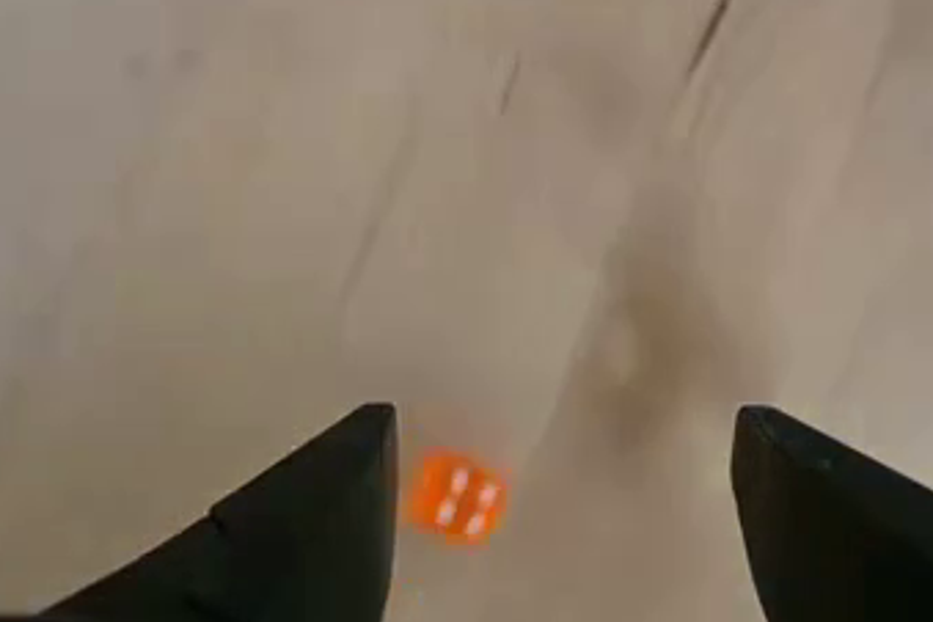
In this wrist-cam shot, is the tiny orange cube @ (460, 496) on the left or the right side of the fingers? left
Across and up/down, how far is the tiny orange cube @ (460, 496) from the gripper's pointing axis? 0.013 m to the left; 0.046 m down
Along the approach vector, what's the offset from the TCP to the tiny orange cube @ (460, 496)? 0.059 m
